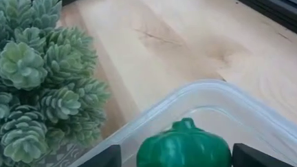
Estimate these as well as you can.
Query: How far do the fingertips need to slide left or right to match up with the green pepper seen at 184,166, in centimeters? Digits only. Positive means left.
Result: -0.1
